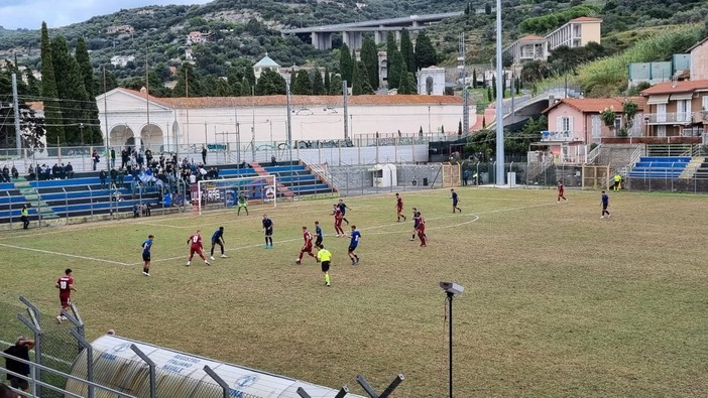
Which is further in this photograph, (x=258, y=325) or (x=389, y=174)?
(x=389, y=174)

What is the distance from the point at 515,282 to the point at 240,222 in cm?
2176

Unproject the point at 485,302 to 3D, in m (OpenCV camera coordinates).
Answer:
(3.34, 2.64, 19.95)

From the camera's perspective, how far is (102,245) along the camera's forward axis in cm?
3353

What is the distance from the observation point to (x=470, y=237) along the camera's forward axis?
107 ft

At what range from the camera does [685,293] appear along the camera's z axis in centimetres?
2034

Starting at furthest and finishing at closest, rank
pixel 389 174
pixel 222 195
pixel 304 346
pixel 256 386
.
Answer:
pixel 389 174 > pixel 222 195 > pixel 304 346 > pixel 256 386

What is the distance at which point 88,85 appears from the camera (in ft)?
239

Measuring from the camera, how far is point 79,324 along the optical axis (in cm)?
1195

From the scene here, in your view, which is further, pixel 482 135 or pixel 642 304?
pixel 482 135

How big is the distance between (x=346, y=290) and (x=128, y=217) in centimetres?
2766

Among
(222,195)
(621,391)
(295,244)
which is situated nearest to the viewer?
(621,391)

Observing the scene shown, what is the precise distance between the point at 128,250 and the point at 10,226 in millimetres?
13093

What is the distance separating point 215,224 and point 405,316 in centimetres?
2397

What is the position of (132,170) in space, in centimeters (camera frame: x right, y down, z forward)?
(-1439, -184, 5103)

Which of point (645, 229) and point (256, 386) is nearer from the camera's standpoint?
point (256, 386)

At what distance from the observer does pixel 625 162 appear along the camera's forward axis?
59.0 m

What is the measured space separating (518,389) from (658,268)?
41.9ft

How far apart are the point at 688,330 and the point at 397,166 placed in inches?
2010

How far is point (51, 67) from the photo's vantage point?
63.8 m

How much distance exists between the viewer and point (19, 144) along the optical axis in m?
53.3

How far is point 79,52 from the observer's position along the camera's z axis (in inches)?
2859

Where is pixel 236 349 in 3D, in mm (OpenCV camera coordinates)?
(-2434, 3112, 16266)
